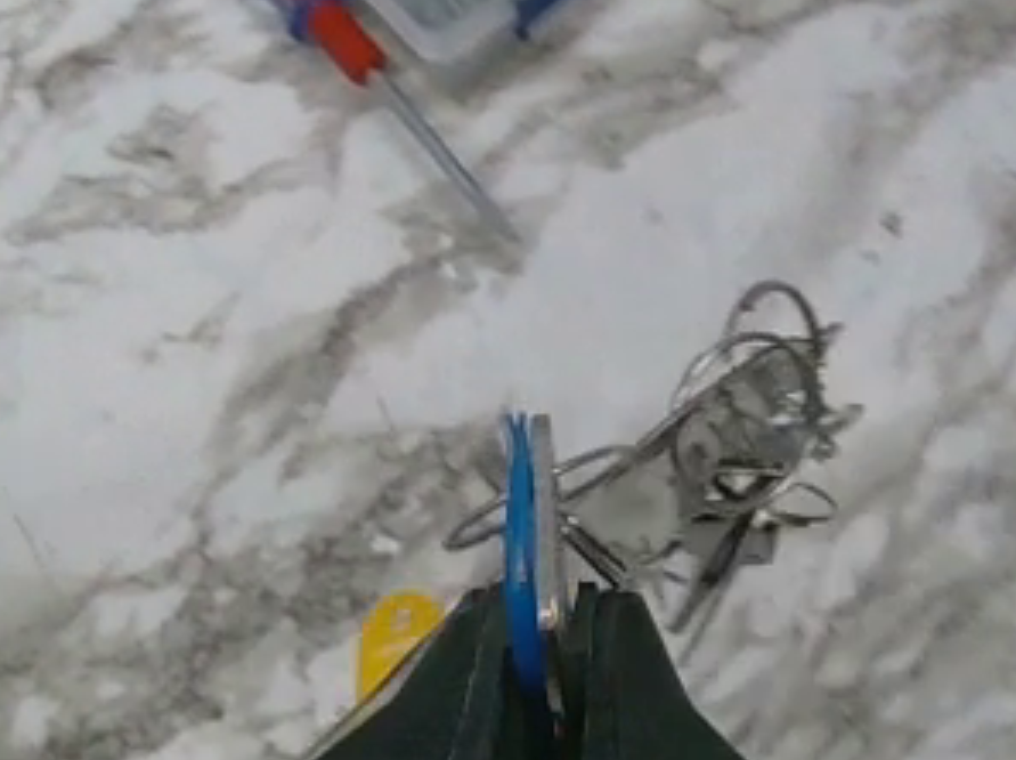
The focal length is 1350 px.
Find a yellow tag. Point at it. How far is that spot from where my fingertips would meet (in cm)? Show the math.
Where the fingertips would meet: pixel (559, 618), depth ≈ 14.9 cm
Yellow tag: pixel (391, 628), depth ≈ 38.9 cm
Forward = object depth - fingertip depth = 38.9 - 14.9 = 24.0 cm
Right of the fingertips ≈ -6.0 cm
Down from the fingertips ≈ 3.3 cm
Distance = √(forward² + right² + down²) = √(24.0² + (-6.0)² + 3.3²) = 25.0 cm
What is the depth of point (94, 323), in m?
0.41
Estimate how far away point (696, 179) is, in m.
0.42
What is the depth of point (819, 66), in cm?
43.2
